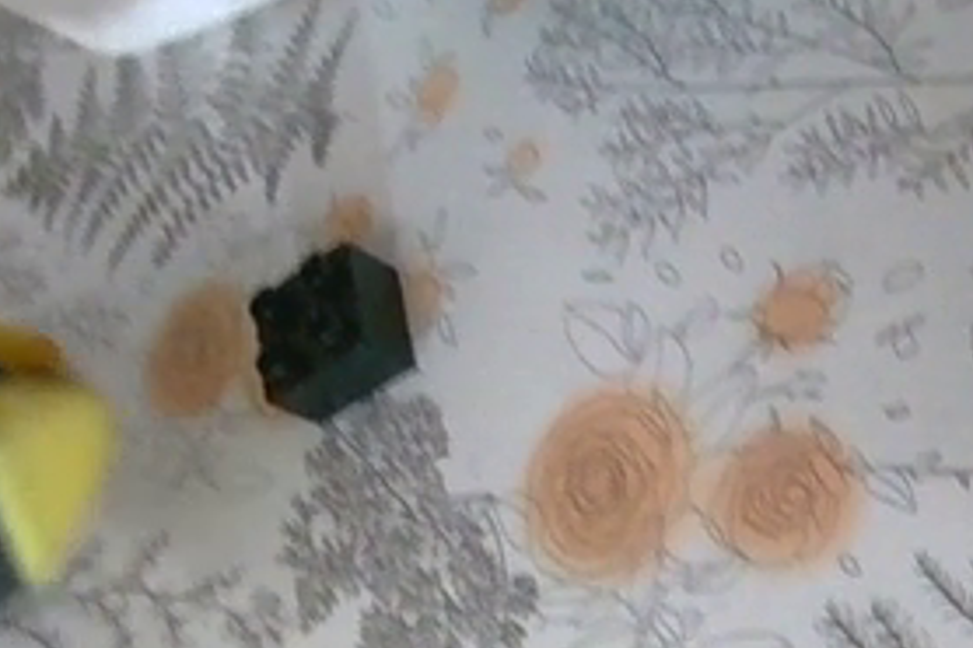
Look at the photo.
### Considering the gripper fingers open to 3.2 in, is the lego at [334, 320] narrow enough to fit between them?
yep

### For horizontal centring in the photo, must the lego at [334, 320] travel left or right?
right

